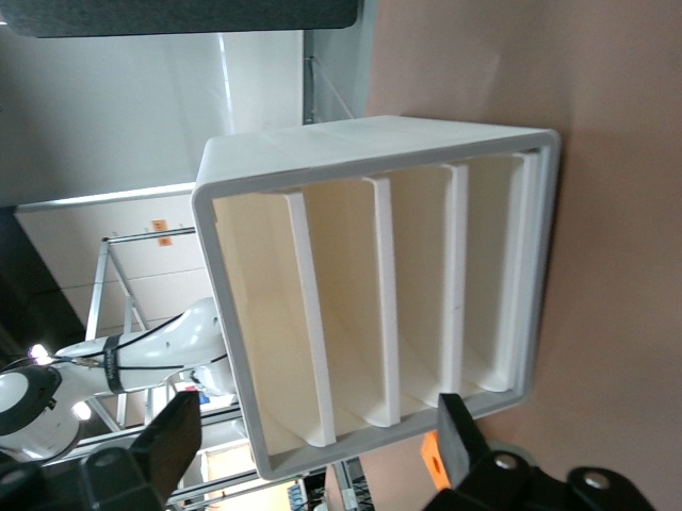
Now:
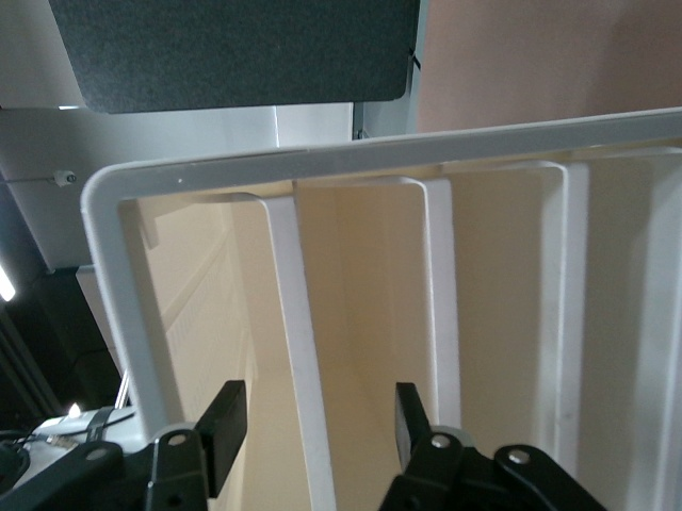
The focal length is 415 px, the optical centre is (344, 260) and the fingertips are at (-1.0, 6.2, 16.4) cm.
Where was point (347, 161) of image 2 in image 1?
[332, 172]
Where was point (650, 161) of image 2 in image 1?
[510, 156]
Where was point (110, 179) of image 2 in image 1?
[205, 188]
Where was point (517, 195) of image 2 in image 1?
[432, 177]
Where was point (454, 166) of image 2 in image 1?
[392, 170]
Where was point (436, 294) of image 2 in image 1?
[383, 255]
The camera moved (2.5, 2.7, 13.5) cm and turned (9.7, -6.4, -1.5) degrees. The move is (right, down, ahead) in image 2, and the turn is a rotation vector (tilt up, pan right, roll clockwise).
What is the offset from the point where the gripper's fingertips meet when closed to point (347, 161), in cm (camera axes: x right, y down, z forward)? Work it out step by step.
Match in image 1: (332, 172)
Lens distortion: small
Corrected for the turn = (332, 172) rotated by (-9.7, 6.4, 1.5) degrees = (380, 244)
Parallax in y = 244 - 161 = 83 px
Pixels from centre = 244 - 260 = -16 px
Depth = (focal length × move down - pixels from centre × move ahead) / parallax = (415 × 2.7 - (-16) × 13.5) / 83 = (1120.5 - (-216)) / 83 = 1336.5 / 83 = 16.1 cm
Right of the camera = (x - centre x) × depth / focal length = (347 - 344) × 16.1 / 415 = 0.1 cm
Down from the camera = (y - centre y) × depth / focal length = (161 - 260) × 16.1 / 415 = -3.8 cm
Offset = (right, down, depth) - fingertips = (0.1, -3.8, 16.1) - (-1.0, 6.2, 16.4) = (1.1, -10.0, -0.3) cm
Would the fingertips close on that exact spot? no
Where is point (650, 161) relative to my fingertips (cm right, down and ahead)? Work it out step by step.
Match in image 1: (510, 156)
Lens distortion: small
Corrected for the turn = (510, 156) rotated by (-9.7, 6.4, 1.5) degrees = (563, 230)
Parallax in x = 563 - 650 = -87 px
Pixels from centre = 563 - 344 = 219 px
Depth = (focal length × move right - pixels from centre × move ahead) / parallax = (415 × 2.5 - 219 × 13.5) / (-87) = (1037.5 - 2956.5) / (-87) = -1919 / (-87) = 22.1 cm
Right of the camera ≈ 16.5 cm
Down from the camera ≈ -5.3 cm
Offset = (right, down, depth) - fingertips = (16.5, -5.3, 22.1) - (-1.0, 6.2, 16.4) = (17.5, -11.5, 5.7) cm
Would the fingertips close on that exact spot? no
